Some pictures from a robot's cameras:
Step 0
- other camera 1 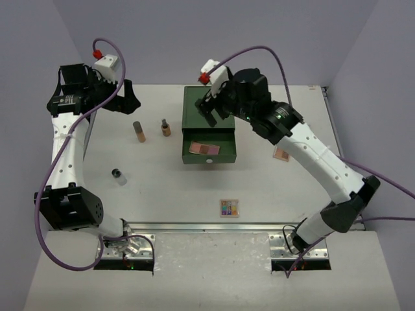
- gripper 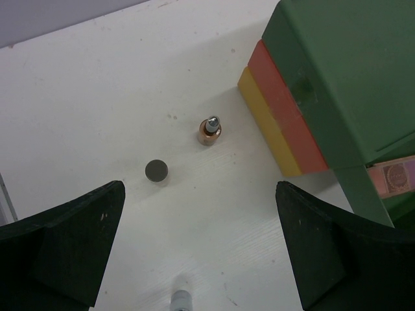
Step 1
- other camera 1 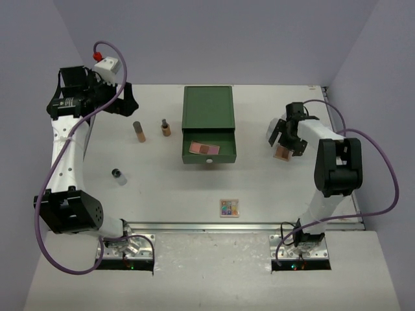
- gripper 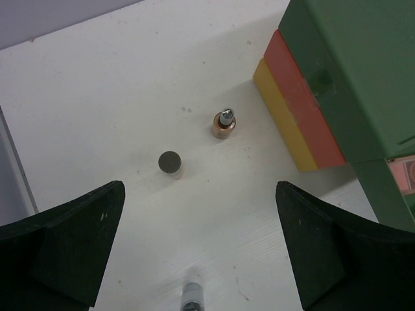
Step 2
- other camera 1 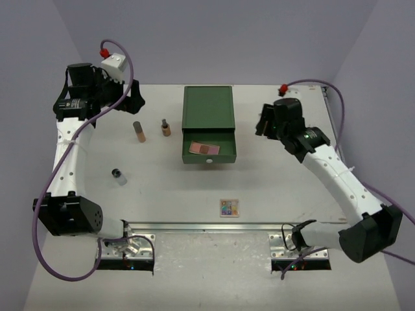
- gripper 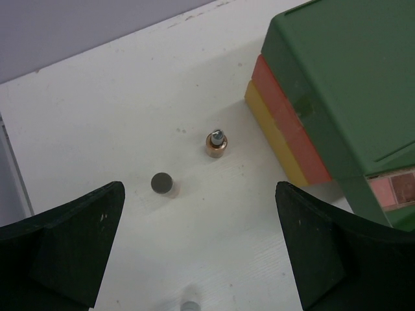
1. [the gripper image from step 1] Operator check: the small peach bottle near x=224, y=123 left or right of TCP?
To line up with the small peach bottle near x=224, y=123, the gripper must shift right.
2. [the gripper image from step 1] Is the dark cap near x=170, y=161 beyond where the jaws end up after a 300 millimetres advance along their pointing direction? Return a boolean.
false
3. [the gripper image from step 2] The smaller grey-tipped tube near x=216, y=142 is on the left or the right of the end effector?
The smaller grey-tipped tube near x=216, y=142 lies to the gripper's right.
